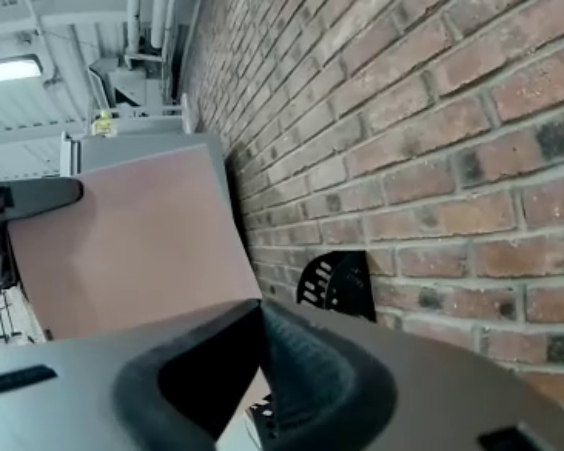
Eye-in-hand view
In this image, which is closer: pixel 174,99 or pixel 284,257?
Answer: pixel 284,257
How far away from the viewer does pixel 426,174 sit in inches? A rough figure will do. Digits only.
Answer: 11
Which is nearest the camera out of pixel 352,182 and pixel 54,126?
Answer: pixel 352,182
